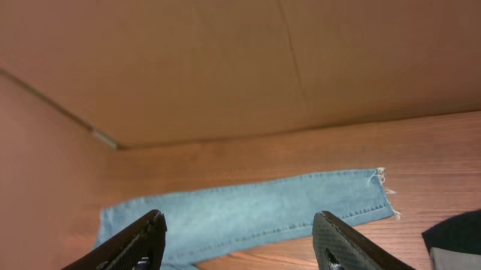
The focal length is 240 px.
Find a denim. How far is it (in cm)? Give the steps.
Pixel: (226, 220)
Edges: (238, 185), (247, 247)
Span in the image = √((247 − 238)² + (247 − 185)²) = 63 px
True span ≈ 18.1 cm
Depth = focal length × true span ÷ span in the image = 240 × 18.1 ÷ 63 = 69.0 cm
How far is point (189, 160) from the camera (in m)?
0.904
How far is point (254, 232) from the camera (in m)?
0.645
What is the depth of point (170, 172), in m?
0.911
